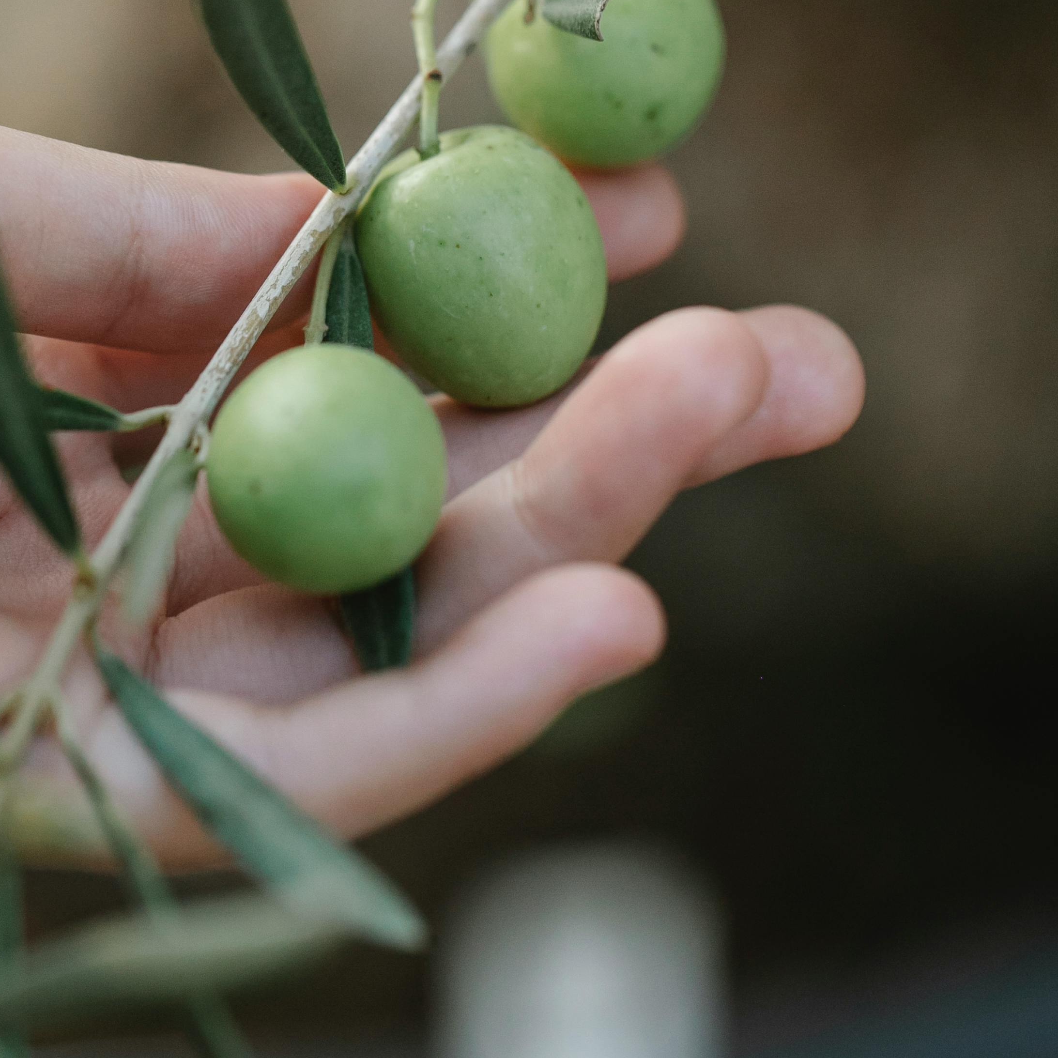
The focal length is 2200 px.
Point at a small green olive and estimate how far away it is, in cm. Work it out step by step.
Position in the image: (484, 266)
Edge pixels: (446, 134), (529, 397)
Apparent size = √((529 − 446)² + (397 − 134)²) = 276 px
Physical size ≈ 2.4 cm
Distance from the camera = focal length × physical size ÷ apparent size = 2200 × 2.4 ÷ 276 = 19.1 cm
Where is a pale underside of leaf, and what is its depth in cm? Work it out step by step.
Position in the image: (263, 820)
Edge pixels: (99, 663), (406, 946)
Apparent size = √((406 − 99)² + (946 − 663)²) = 418 px
Physical size ≈ 3.1 cm
Distance from the camera = focal length × physical size ÷ apparent size = 2200 × 3.1 ÷ 418 = 16.3 cm
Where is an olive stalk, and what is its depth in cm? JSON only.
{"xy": [428, 29], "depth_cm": 19.5}
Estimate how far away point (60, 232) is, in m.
0.230
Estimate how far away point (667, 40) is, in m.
0.210
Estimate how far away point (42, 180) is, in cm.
22.8
